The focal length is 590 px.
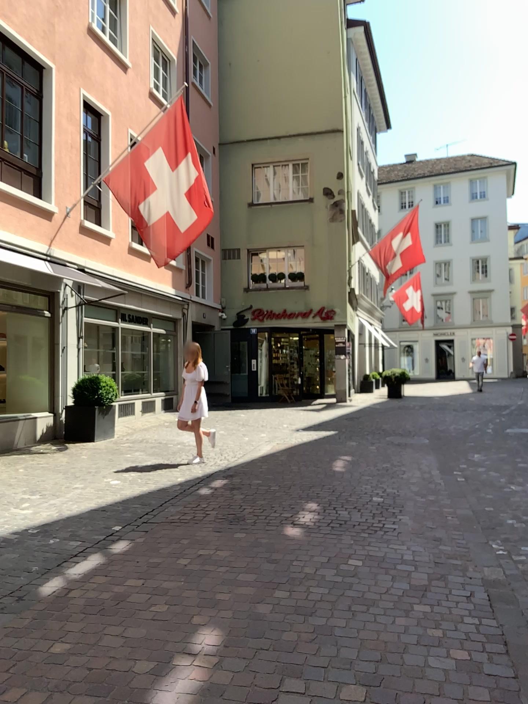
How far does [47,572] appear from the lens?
3.94 m

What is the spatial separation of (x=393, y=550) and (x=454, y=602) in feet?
2.54

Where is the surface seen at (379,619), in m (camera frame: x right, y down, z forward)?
(0.61, 1.43, 3.16)

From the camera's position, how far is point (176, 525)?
488 cm

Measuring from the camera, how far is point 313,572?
3.80 metres

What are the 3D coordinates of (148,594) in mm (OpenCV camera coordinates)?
(-691, 1446, 3506)

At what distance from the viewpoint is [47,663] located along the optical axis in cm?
270

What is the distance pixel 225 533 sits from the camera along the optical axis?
460 cm

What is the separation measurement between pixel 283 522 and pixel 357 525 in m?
0.59

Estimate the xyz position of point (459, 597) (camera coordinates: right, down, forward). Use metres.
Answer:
(1.14, 1.45, 3.47)

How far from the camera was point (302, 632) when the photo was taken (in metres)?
2.97

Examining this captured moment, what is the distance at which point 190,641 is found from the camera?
113 inches

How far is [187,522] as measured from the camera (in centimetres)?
493

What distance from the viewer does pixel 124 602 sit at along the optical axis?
133 inches
